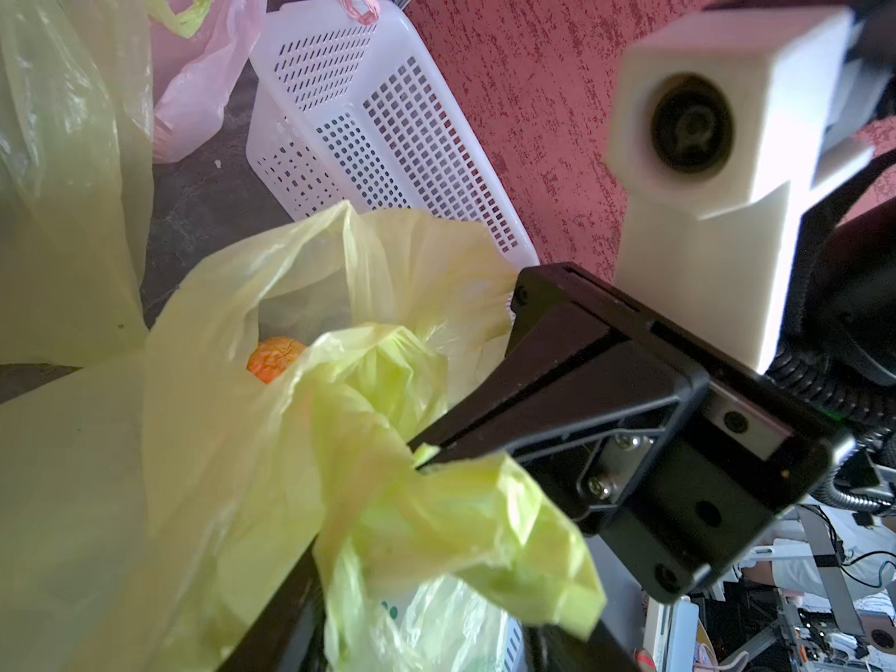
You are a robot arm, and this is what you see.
How far off are the gripper fingertips from the pink bag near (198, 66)? Roughly is fine. 262 millimeters.
